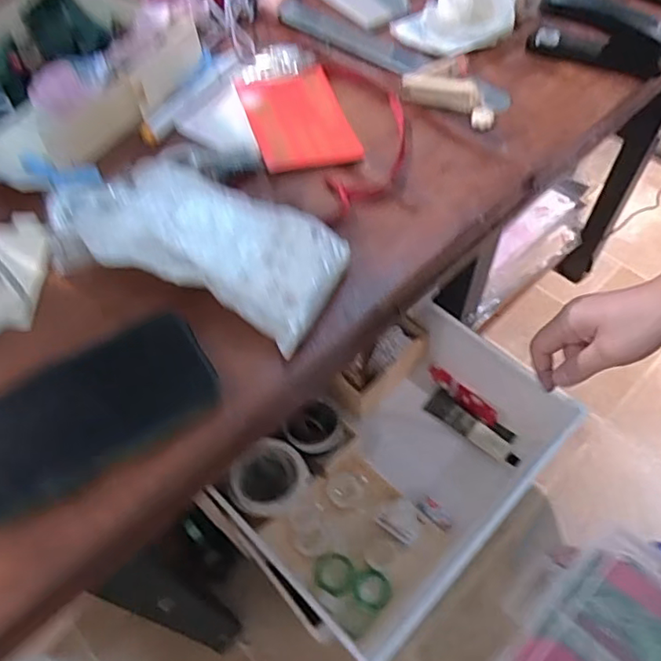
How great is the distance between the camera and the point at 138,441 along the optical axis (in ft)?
1.108

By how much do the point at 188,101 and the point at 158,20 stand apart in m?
0.088

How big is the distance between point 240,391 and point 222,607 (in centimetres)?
81.3

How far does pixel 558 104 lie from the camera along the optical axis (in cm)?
50.2

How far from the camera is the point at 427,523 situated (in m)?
0.804

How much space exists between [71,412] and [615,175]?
123.7 centimetres

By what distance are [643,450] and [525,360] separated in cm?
30.4

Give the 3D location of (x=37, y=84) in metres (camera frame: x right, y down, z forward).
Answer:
(-0.247, -0.207, 0.489)

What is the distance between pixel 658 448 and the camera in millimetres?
1187

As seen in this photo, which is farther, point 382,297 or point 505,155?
point 505,155

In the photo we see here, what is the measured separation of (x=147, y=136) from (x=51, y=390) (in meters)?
0.245

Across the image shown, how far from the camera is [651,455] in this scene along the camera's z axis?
3.884ft

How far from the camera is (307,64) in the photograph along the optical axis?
534 millimetres

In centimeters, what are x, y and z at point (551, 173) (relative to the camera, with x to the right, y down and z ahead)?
(18.4, -13.0, 48.3)

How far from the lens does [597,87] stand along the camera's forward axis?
0.512 meters

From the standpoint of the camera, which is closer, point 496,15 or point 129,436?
point 129,436

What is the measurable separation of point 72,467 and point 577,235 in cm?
121.2

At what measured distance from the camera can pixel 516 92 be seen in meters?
0.505

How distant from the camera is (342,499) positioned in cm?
81.4

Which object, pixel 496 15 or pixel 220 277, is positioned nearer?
pixel 220 277

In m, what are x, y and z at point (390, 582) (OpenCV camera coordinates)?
(0.079, 0.332, 0.765)

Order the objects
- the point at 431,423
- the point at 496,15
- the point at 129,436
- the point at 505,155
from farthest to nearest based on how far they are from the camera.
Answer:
1. the point at 431,423
2. the point at 496,15
3. the point at 505,155
4. the point at 129,436

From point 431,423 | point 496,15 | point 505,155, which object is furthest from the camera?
point 431,423
